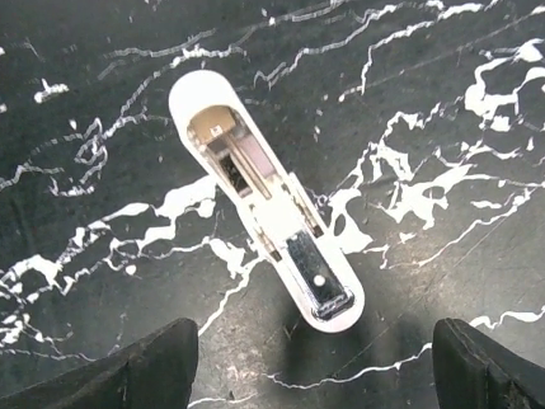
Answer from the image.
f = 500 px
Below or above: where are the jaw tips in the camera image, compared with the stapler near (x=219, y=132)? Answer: below
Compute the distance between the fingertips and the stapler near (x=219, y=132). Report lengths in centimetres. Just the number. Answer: 6.8
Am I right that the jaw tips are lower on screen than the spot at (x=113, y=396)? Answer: no
